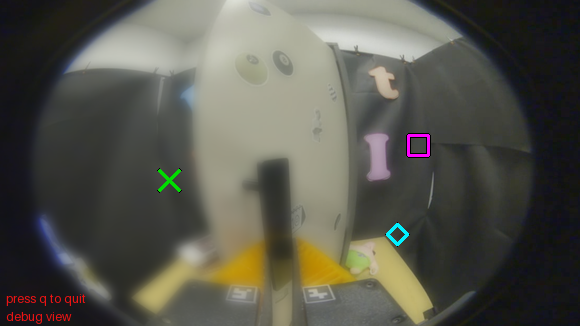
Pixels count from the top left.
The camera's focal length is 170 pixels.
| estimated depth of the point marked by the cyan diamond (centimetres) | 131 |
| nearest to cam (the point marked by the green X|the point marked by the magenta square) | point marked by the green X |
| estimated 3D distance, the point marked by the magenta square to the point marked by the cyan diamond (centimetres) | 98 |
